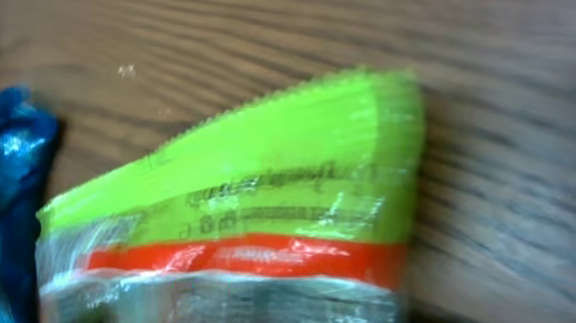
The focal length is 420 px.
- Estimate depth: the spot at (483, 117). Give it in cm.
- roughly 9.1 centimeters
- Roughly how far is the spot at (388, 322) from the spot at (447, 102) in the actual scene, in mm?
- roughly 49 millimeters
